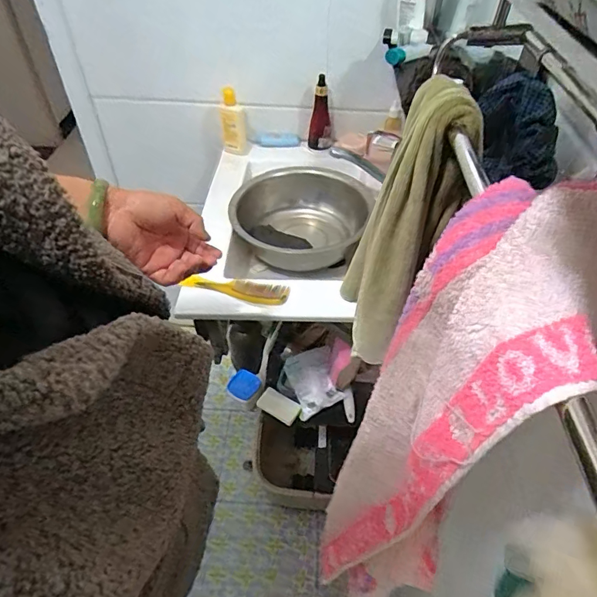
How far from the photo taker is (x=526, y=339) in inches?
8.53

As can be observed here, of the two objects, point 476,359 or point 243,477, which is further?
point 243,477

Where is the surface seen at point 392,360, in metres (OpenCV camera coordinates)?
(0.073, 0.048, 0.347)

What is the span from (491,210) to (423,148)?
0.463 feet

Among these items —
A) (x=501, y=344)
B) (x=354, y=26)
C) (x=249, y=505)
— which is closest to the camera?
(x=501, y=344)

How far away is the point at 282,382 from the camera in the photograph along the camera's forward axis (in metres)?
1.04

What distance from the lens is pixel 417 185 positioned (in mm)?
402

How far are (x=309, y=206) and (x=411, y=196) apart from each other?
643 mm

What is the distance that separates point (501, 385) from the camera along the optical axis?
0.729 feet

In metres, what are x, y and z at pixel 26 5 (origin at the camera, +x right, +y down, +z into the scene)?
(-1.182, -1.271, 1.989)

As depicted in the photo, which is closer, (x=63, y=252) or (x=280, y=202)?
(x=63, y=252)

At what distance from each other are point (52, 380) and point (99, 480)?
98mm

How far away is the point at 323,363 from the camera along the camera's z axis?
1.05 m

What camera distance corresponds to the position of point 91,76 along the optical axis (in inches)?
41.30

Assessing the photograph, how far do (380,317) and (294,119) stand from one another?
0.73 m

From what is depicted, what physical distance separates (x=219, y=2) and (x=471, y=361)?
0.98 m

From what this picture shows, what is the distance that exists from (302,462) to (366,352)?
83.5 centimetres

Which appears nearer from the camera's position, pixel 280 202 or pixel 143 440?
pixel 143 440

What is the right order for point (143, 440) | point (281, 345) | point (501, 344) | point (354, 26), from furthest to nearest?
point (281, 345), point (354, 26), point (143, 440), point (501, 344)

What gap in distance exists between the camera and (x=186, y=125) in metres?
1.09

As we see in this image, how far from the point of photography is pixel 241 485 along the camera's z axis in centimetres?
128.6

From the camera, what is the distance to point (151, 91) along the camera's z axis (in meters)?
1.06

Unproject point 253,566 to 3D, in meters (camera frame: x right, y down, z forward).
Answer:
(-0.117, 0.691, 1.151)
